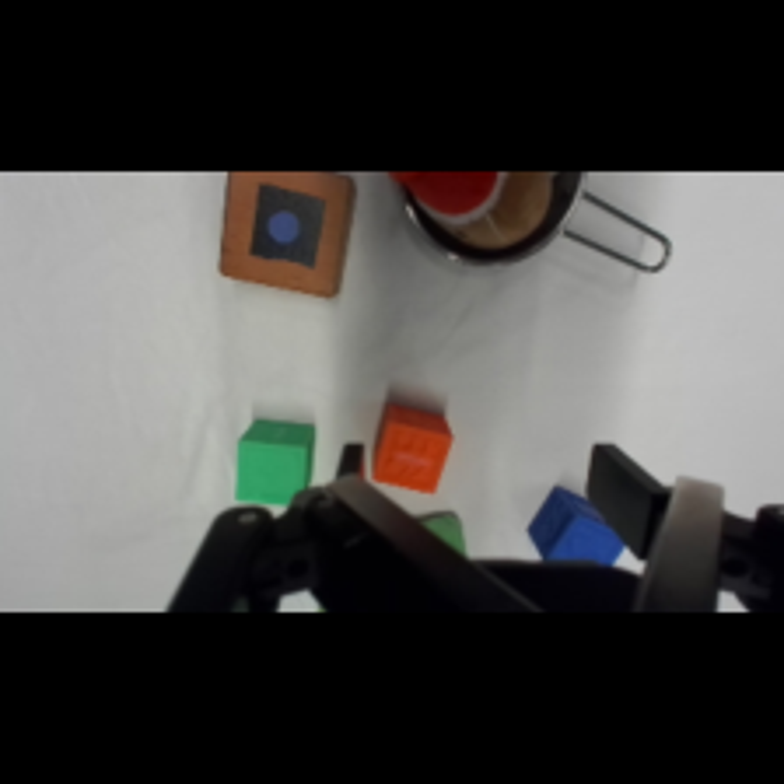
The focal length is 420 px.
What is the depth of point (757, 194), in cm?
35.0
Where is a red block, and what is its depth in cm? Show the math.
Location: (414, 446)
Edges: (378, 438), (445, 460)
Size in pixels = √((445 - 378)² + (460 - 438)²) = 71 px
Actual size ≈ 5.7 cm
Depth = focal length × actual size / size in pixels = 420 × 5.7 / 71 = 33.7 cm
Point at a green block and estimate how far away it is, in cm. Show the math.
Location: (274, 460)
Edges: (272, 501), (279, 421)
Size in pixels = √((279 - 272)² + (501 - 421)²) = 80 px
Actual size ≈ 6.9 cm
Depth = focal length × actual size / size in pixels = 420 × 6.9 / 80 = 36.2 cm
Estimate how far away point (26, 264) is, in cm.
34.9
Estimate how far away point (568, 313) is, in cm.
37.1
